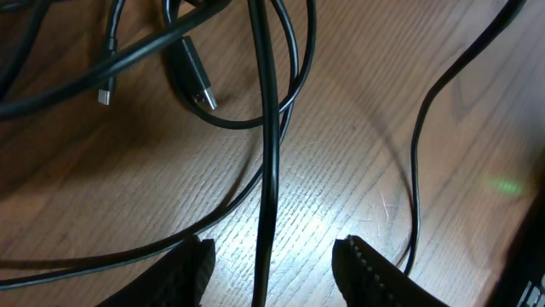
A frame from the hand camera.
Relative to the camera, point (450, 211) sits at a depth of 10.0 inches.
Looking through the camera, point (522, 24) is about 10.4 inches away.
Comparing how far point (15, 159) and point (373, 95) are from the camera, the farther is point (373, 95).
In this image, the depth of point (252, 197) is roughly 7.0 inches.
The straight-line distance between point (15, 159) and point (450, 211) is 12.4 inches.
